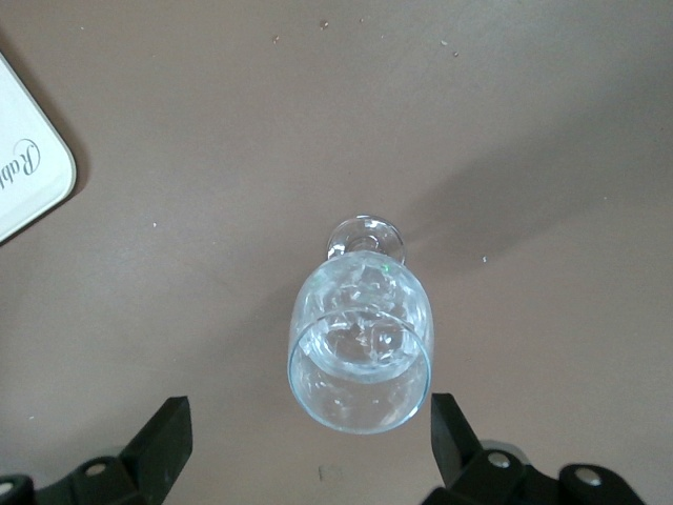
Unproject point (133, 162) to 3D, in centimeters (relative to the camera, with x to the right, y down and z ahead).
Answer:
(-18.2, -8.1, 35.8)

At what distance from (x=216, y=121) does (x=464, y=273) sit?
0.825 ft

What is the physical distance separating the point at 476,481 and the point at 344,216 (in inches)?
10.86

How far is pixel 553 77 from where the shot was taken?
0.313m

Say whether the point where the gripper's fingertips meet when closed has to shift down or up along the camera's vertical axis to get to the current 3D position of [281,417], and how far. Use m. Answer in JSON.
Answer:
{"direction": "down", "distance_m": 0.108}

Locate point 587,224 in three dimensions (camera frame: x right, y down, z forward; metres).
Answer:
(0.210, -0.025, 0.342)

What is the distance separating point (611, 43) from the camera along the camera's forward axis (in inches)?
11.98

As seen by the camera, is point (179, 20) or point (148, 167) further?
point (148, 167)

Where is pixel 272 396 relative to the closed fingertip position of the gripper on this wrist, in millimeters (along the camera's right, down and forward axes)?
(-56, 84, 248)

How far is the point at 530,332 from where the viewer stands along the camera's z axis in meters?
0.372

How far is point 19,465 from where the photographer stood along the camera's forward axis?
1.527 feet

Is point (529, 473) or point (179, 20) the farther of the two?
point (179, 20)

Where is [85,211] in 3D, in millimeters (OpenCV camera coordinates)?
(-234, -39, 374)

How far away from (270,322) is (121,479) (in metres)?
0.290

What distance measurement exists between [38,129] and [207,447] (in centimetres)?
35.1

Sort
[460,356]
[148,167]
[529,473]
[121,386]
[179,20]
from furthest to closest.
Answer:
[121,386] → [460,356] → [148,167] → [179,20] → [529,473]

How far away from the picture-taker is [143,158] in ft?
1.169

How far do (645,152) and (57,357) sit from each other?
580 mm

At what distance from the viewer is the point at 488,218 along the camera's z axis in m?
0.347

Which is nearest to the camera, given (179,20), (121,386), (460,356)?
(179,20)

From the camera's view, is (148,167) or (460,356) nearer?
(148,167)

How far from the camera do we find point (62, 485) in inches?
3.97

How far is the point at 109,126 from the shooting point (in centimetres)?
35.1

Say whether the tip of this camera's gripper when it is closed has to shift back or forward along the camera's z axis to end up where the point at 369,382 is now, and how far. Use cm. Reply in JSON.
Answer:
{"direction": "forward", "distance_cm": 3.6}

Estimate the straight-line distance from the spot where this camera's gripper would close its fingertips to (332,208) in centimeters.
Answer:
21.6

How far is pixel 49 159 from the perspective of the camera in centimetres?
35.9

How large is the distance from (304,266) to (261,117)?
134mm
